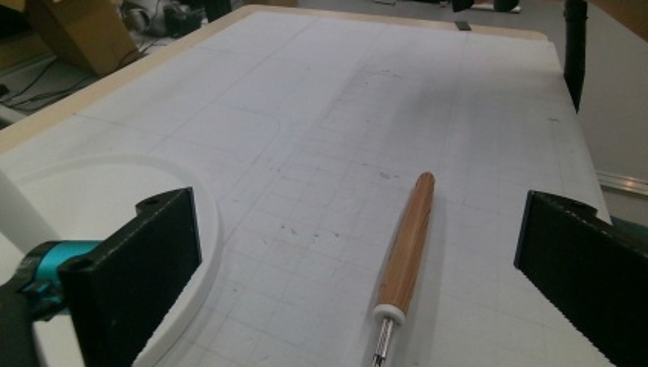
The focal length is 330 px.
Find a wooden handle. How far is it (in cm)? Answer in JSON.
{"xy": [399, 279], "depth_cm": 17.6}
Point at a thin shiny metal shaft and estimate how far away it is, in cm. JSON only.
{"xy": [387, 323], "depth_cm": 16.4}
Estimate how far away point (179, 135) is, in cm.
32.2
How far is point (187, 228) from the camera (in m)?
0.085
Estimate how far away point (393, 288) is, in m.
0.173
